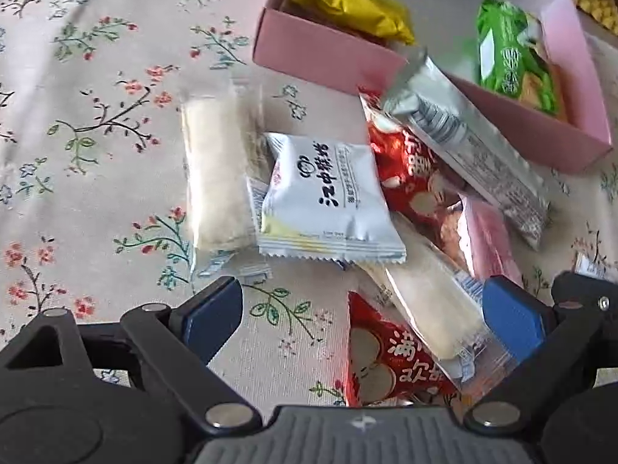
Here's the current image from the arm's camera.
(1) Compute the depth of the long silver bar wrapper in camera coordinates. Use meters.
Solution: 0.229 meters
(2) In the real world, how wide is the long silver bar wrapper? Use meters.
Solution: 0.033 meters
(3) How far does the yellow packet lie from the point of view of this shot? Use meters.
Solution: 0.258 meters
